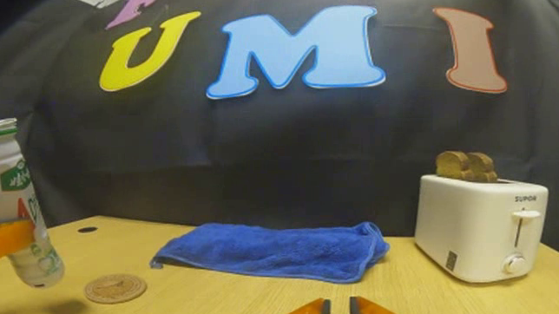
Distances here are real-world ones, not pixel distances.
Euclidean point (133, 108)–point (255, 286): 595 millimetres
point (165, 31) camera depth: 653 millimetres
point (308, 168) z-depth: 529 millimetres
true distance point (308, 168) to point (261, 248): 213 millimetres
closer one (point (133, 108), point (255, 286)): point (255, 286)
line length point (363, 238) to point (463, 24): 580 millimetres
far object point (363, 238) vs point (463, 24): point (463, 24)
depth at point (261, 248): 378 millimetres
